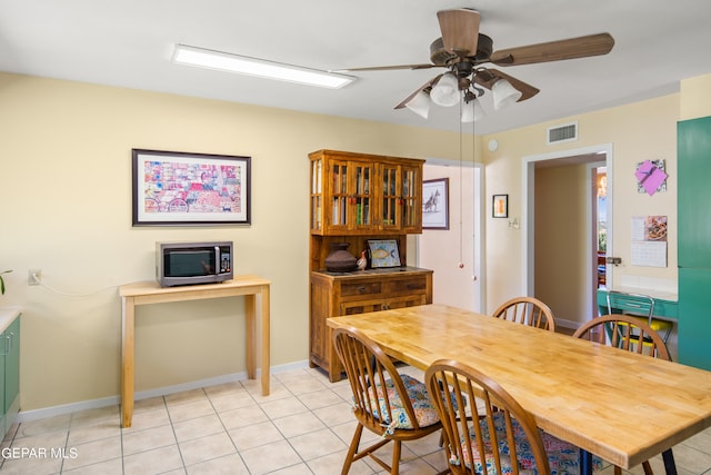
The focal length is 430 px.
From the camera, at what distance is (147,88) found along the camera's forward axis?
3.35 metres

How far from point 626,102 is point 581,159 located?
1425mm

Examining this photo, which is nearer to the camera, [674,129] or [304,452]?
[304,452]

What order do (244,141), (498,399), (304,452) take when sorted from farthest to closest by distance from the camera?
(244,141) > (304,452) > (498,399)

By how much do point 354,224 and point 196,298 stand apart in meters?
1.49

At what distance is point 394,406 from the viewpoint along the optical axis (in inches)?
82.0

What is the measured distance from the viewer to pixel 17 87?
2990 millimetres

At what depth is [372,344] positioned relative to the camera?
73.7 inches

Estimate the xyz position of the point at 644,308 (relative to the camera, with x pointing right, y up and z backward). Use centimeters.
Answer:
(228, -56, -342)

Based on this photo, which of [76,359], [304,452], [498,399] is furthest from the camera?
[76,359]

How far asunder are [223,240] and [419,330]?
2.01 meters

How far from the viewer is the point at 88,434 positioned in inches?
111

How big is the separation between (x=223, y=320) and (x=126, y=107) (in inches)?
73.7

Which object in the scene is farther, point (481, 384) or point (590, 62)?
point (590, 62)

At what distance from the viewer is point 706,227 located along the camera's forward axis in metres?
2.97

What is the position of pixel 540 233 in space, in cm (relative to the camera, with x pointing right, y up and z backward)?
(257, 6, -603)

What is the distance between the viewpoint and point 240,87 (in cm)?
332

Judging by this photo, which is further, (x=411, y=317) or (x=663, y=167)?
(x=663, y=167)

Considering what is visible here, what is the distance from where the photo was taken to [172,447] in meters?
2.66

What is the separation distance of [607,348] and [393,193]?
96.2 inches

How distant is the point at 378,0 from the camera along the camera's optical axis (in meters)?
2.05

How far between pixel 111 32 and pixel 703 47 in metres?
3.42

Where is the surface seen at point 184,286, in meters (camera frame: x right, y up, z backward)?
(-1.26, -0.36, -3.19)
